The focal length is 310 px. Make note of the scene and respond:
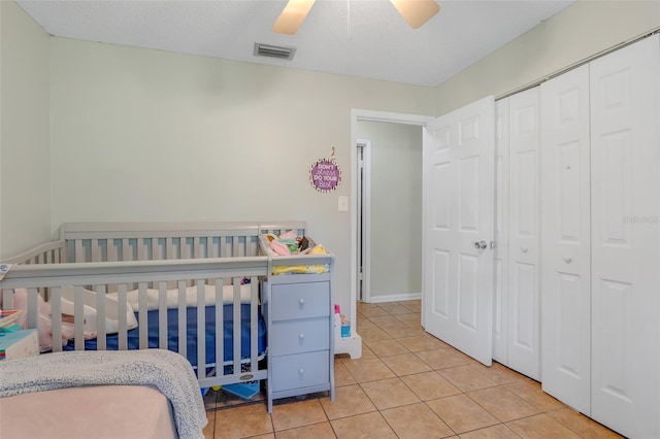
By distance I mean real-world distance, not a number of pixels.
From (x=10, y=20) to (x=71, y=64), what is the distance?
16.8 inches

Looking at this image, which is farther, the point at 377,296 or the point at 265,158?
the point at 377,296

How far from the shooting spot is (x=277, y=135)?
8.50 ft

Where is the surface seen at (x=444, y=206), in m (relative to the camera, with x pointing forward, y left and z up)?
(2.69, -0.99, 0.11)

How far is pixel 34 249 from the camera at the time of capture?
1.81 meters

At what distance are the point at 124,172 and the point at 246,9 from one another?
142 cm

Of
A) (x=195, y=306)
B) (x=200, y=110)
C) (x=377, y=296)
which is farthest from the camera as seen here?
(x=377, y=296)

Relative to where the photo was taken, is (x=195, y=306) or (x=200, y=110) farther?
(x=200, y=110)

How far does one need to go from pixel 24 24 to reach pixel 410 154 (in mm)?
3476

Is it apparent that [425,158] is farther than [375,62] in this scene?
Yes

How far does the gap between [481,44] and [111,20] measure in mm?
2453

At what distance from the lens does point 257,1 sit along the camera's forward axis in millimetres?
1764

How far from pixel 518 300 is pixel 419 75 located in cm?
198

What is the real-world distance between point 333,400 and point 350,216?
1443 millimetres

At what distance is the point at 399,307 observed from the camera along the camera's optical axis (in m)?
3.66

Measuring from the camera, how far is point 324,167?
8.86 ft

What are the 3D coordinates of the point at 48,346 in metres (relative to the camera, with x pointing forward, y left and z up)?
(1.50, 1.35, -0.61)

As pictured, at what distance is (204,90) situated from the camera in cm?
242

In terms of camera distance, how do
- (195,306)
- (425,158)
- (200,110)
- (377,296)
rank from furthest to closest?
(377,296), (425,158), (200,110), (195,306)

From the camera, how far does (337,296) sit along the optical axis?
8.96 feet

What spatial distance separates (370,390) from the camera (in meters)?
1.97

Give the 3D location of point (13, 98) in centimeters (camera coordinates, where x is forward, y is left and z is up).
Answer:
(178, 180, 69)

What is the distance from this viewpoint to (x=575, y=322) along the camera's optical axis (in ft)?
5.79
